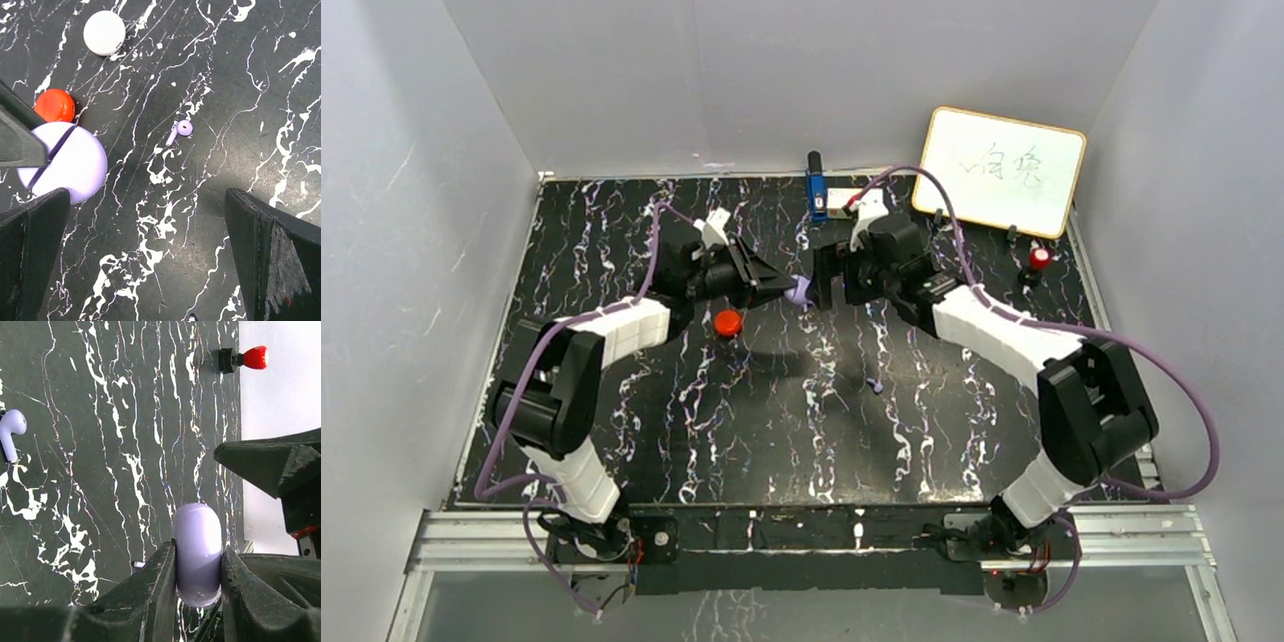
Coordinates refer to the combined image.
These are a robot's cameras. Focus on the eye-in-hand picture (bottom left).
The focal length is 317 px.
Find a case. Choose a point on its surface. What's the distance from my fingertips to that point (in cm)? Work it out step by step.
Where the fingertips would meet: pixel (198, 550), depth ~ 14.9 cm
Case: pixel (198, 536), depth ~ 13.4 cm
Forward = object depth - fingertip depth = 13.4 - 14.9 = -1.5 cm
Right of the fingertips ~ 0.0 cm
Down from the fingertips ~ -0.8 cm
Total distance = sqrt(forward**2 + right**2 + down**2) = sqrt((-1.5)**2 + 0.0**2 + (-0.8)**2) = 1.7 cm
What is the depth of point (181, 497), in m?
0.44
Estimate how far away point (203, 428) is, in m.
0.49
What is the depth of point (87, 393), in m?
0.26
